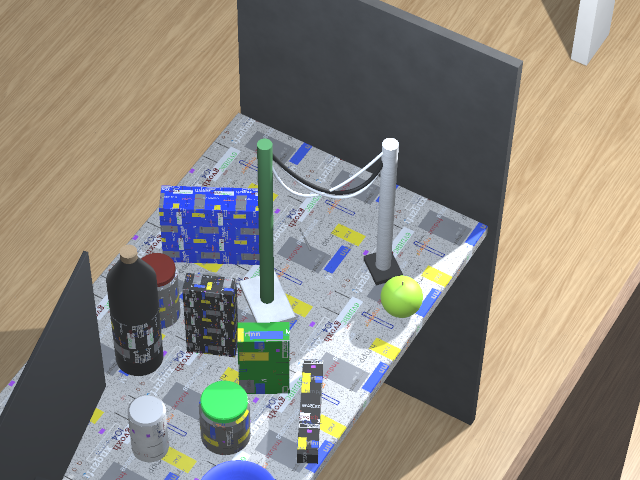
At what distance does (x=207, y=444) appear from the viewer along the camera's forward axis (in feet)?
11.122

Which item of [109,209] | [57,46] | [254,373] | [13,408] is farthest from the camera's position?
[57,46]

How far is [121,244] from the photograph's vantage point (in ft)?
15.184

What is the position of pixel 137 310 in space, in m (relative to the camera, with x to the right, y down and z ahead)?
(-0.318, 0.123, 3.352)

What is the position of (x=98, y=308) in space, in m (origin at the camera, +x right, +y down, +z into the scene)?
(-0.415, 0.128, 3.601)

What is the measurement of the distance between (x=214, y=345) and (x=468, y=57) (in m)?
0.698

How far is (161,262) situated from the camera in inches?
137.39

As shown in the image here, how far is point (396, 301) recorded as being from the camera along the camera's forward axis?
11.626 feet

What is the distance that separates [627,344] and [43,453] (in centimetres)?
107.5

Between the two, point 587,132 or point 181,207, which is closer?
point 181,207

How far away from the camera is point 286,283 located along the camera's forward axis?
11.951ft

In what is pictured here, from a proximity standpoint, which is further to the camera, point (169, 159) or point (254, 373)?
point (169, 159)

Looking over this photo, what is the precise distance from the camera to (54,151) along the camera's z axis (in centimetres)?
481.2

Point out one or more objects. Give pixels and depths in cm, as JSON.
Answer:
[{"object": "bottle", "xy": [135, 314], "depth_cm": 335.9}]

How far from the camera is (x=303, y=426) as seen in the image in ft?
11.113

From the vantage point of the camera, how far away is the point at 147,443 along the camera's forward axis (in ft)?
10.952

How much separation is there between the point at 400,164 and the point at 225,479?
2.561 feet

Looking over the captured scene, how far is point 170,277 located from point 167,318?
109 millimetres
